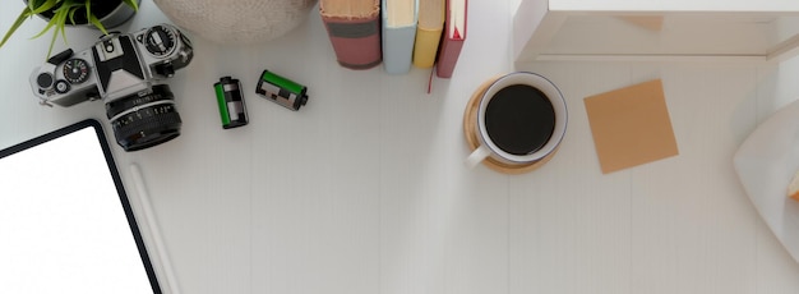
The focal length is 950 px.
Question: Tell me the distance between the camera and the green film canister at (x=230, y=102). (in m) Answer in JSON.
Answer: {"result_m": 0.901}

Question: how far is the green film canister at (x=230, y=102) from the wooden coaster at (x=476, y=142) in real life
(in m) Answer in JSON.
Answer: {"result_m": 0.236}

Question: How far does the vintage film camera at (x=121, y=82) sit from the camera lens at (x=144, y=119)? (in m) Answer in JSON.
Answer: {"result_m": 0.039}

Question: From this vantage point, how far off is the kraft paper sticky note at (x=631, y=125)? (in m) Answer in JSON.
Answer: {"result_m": 0.918}

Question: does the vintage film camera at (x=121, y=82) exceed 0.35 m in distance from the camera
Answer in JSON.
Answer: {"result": true}

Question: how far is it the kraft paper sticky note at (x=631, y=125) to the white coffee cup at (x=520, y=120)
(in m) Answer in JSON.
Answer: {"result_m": 0.126}

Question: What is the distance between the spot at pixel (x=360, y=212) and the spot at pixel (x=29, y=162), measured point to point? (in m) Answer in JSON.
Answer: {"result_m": 0.314}

